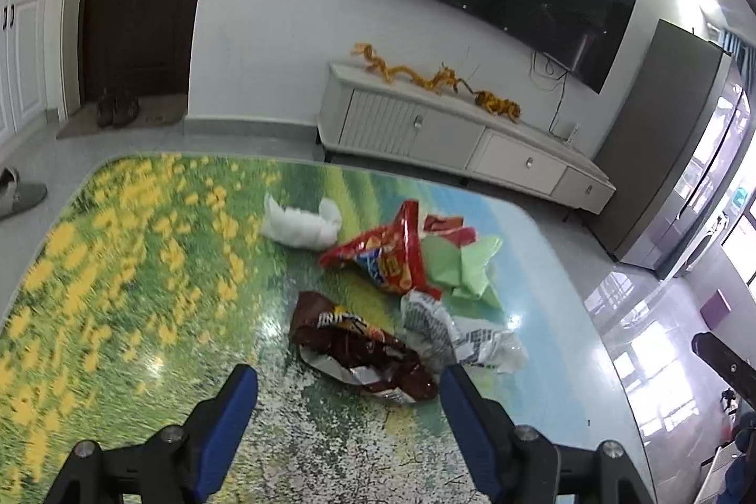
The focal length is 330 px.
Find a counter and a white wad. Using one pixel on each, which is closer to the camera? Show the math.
Counter: pixel (89, 328), depth ≈ 16.9 cm
White wad: pixel (301, 228), depth ≈ 24.5 cm
Compare the depths: 16.9 < 24.5
Answer: counter
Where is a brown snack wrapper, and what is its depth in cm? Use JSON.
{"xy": [359, 349], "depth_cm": 18.8}
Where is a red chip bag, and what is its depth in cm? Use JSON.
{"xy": [385, 259], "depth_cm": 22.0}
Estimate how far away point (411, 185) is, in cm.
38.4
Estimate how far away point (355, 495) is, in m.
0.151
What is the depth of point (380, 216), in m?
0.324
